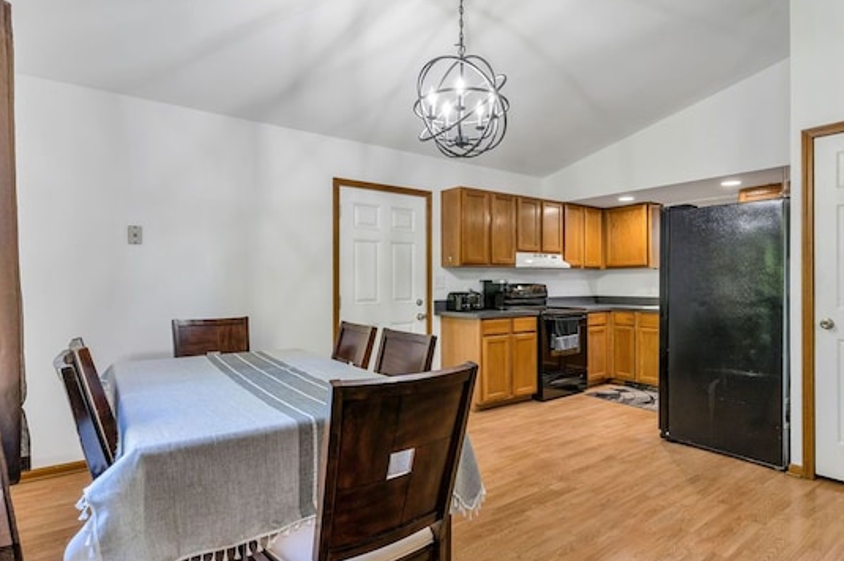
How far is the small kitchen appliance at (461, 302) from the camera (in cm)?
476.6
